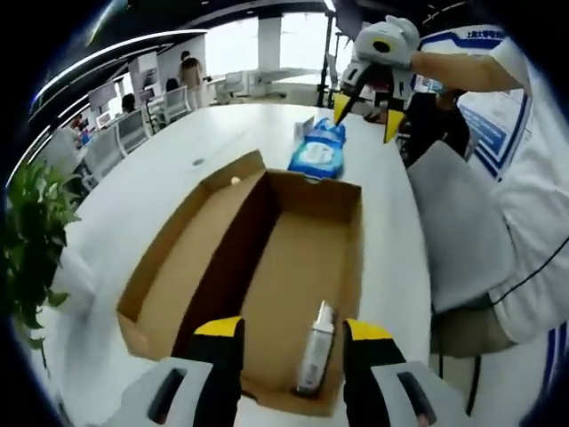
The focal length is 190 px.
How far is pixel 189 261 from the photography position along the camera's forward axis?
0.210 meters

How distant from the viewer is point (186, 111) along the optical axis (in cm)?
235.4

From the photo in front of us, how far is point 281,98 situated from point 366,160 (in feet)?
14.514

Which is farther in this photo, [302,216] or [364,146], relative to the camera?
[364,146]

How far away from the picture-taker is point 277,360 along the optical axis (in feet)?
0.636

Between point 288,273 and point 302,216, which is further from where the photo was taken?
point 302,216

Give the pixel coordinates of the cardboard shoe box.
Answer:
[306,240]

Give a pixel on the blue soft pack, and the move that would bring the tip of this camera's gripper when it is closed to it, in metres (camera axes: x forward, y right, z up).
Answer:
(318, 151), offset (0.308, 0.064, 0.249)

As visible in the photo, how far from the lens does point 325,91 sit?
94.7 centimetres

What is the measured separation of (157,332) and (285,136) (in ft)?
2.043

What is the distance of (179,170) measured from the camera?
460 mm

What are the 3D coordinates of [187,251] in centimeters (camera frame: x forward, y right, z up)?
(23.6, -15.2, -2.8)

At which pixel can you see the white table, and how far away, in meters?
(168, 169), 0.467 meters

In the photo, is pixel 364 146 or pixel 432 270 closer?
pixel 432 270

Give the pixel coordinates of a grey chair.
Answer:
(463, 232)

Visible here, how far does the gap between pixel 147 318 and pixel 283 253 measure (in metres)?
0.233

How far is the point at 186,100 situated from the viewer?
2.224 m

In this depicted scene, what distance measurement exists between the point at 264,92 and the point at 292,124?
447.7cm

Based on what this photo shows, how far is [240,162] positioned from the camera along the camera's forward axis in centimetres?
30.2

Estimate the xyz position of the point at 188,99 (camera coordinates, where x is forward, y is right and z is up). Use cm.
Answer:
(229.5, -184.6, 233.2)

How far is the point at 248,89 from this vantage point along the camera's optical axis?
3.654 m

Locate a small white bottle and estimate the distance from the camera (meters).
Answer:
[316, 346], 0.183 meters
